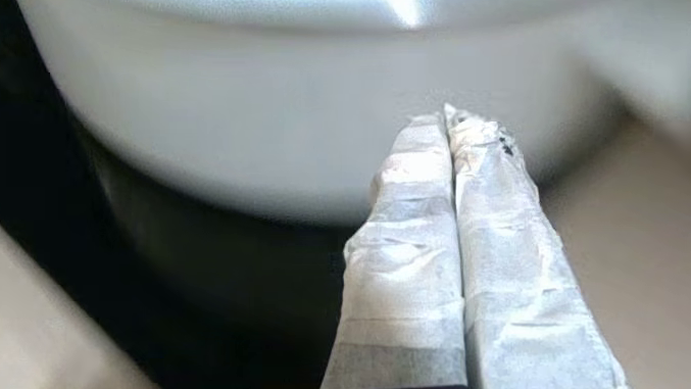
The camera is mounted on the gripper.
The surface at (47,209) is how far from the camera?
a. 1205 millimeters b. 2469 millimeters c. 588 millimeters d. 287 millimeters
d
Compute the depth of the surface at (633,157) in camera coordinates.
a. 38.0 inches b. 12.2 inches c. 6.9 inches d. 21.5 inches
b
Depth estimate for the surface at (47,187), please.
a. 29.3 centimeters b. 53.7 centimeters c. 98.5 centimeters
a
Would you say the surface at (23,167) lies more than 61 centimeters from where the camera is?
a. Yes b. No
b
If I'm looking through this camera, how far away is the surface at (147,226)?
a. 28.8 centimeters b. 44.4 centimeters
a
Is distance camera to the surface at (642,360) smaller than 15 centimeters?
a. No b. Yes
a
